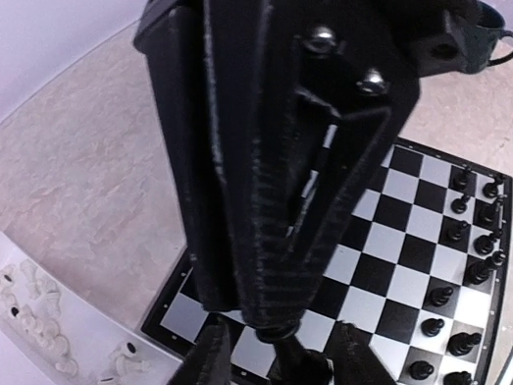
the mug from gripper fingertips (centimetres) ... 45
the board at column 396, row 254 depth from viewpoint (centimetres) ... 28
sideways and up-down TCP shift to the black pawn at column 457, row 380 (centimetres) ... 14 to the right, 15 down
sideways offset of the board from fingertips (centimetres) ... 10 to the right
remaining gripper advance to the black pawn at column 457, row 380 (centimetres) ... 5
